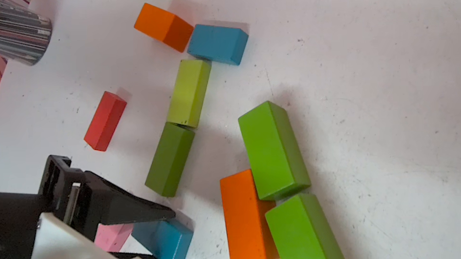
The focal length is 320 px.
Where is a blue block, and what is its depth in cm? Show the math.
Location: (218, 44)
Opposite edges: (214, 61), (220, 26)
Span in the image = sqrt((220 - 214)^2 + (61 - 26)^2) = 36 px
Actual span: about 3.2 cm
Distance from the camera = focal length * actual span / span in the image = 320 * 3.2 / 36 = 28.4 cm
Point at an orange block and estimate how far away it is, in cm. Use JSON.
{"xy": [253, 249], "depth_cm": 21.6}
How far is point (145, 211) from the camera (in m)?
0.264
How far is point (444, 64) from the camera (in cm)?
20.9
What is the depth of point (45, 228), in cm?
18.5
